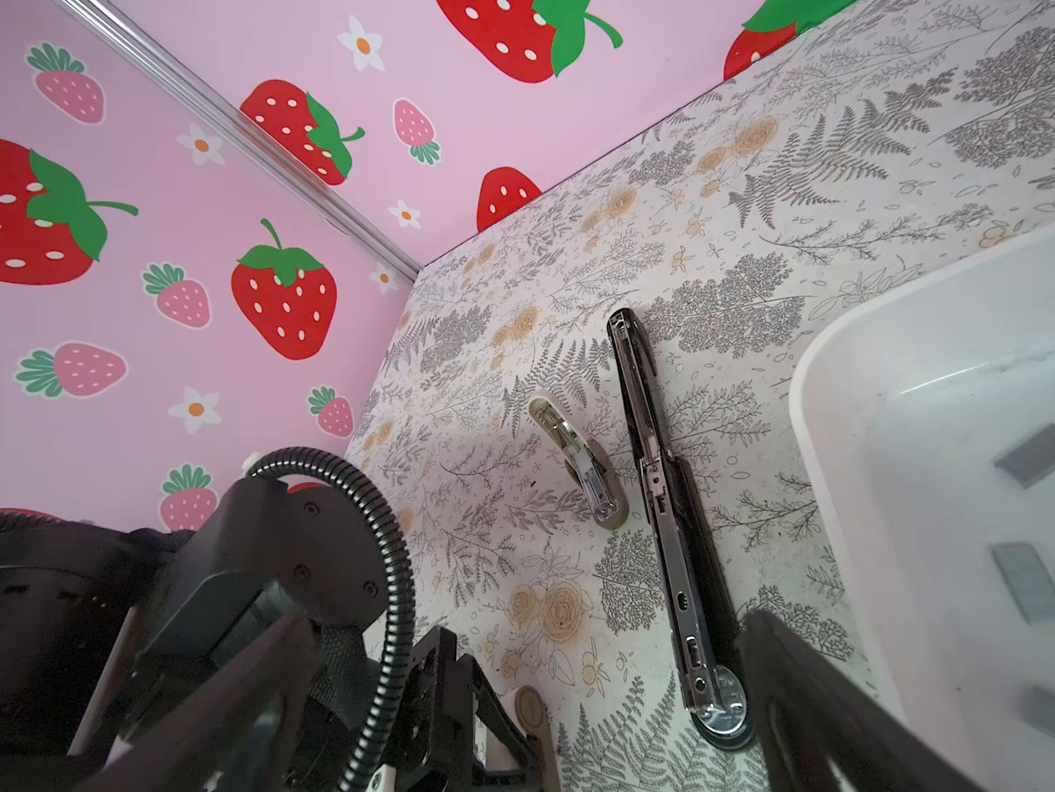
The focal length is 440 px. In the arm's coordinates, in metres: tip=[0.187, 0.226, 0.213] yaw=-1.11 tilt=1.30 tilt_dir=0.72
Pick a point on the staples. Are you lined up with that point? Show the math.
Staples: pixel (1040, 454)
Spot straight below the gripper: (811, 730)
Offset right in the picture ~ 0.131 m
Offset up in the picture ~ 0.082 m
Picture right, in the arm's axes = (cos(yaw), sin(yaw)) = (cos(-1.11), sin(-1.11)) = (0.445, -0.896)
Picture up, in the arm's axes = (-sin(yaw), cos(yaw)) = (0.896, 0.445)
Move = offset right * picture right + offset up * picture up = 0.131 * (0.445, -0.896) + 0.082 * (0.896, 0.445) = (0.132, -0.081) m
Goal = tip + move = (0.187, 0.226) + (0.132, -0.081) = (0.319, 0.145) m
Length of the move = sqrt(0.132**2 + (-0.081)**2) = 0.155 m
Lined up (within 0.02 m)? 0.155 >= 0.02, so no
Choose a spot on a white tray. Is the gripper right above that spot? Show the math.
White tray: pixel (813, 383)
Spot straight below the gripper: (811, 730)
Offset right in the picture ~ 0.068 m
Offset up in the picture ~ 0.121 m
Picture right, in the arm's axes = (cos(yaw), sin(yaw)) = (cos(-1.11), sin(-1.11)) = (0.445, -0.896)
Picture up, in the arm's axes = (-sin(yaw), cos(yaw)) = (0.896, 0.445)
Move = offset right * picture right + offset up * picture up = 0.068 * (0.445, -0.896) + 0.121 * (0.896, 0.445) = (0.139, -0.007) m
Goal = tip + move = (0.187, 0.226) + (0.139, -0.007) = (0.326, 0.219) m
Length of the move = sqrt(0.139**2 + (-0.007)**2) = 0.139 m
Lined up (within 0.02 m)? 0.139 >= 0.02, so no
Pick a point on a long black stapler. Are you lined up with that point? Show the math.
Long black stapler: pixel (659, 480)
Spot straight below the gripper: (811, 730)
Offset right in the picture ~ -0.035 m
Offset up in the picture ~ 0.126 m
Picture right, in the arm's axes = (cos(yaw), sin(yaw)) = (cos(-1.11), sin(-1.11)) = (0.445, -0.896)
Picture up, in the arm's axes = (-sin(yaw), cos(yaw)) = (0.896, 0.445)
Move = offset right * picture right + offset up * picture up = -0.035 * (0.445, -0.896) + 0.126 * (0.896, 0.445) = (0.097, 0.087) m
Goal = tip + move = (0.187, 0.226) + (0.097, 0.087) = (0.284, 0.313) m
Length of the move = sqrt(0.097**2 + 0.087**2) = 0.130 m
Lined up (within 0.02 m)? 0.130 >= 0.02, so no
